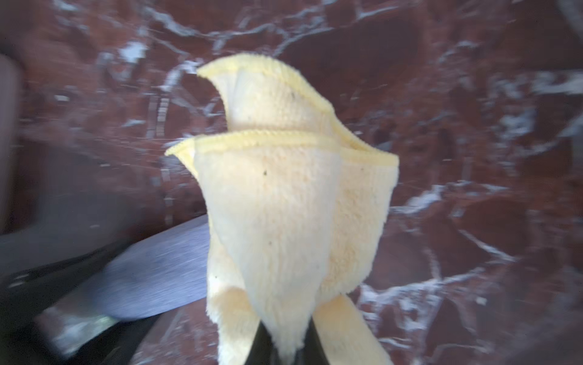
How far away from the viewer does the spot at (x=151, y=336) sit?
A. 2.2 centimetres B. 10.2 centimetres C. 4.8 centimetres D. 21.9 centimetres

D

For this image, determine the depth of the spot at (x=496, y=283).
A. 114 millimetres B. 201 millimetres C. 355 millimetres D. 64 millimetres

B

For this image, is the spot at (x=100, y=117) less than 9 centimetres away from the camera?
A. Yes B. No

B

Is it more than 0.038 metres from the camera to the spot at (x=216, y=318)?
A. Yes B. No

A

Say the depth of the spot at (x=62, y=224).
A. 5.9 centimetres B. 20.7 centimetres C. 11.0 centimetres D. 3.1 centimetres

B

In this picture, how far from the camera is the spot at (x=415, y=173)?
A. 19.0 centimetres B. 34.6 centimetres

A

